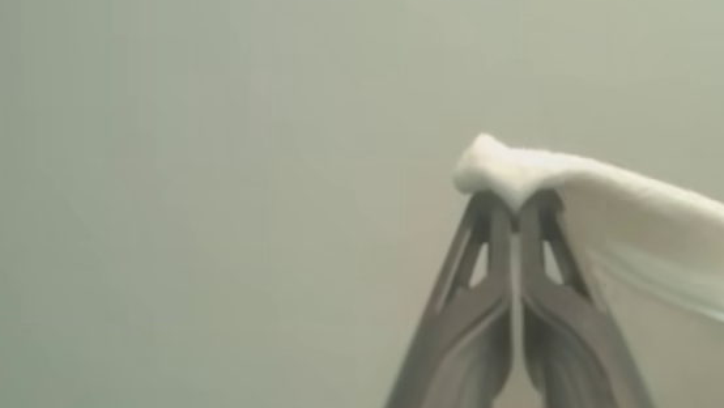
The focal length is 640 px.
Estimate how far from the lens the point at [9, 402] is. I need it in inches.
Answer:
21.5 in.
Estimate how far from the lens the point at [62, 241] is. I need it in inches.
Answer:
21.3 in.
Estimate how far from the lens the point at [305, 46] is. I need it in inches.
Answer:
21.4 in.
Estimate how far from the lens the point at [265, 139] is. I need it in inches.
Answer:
21.5 in.
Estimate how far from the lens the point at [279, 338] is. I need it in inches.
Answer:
22.1 in.
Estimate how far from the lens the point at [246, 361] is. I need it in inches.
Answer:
22.1 in.
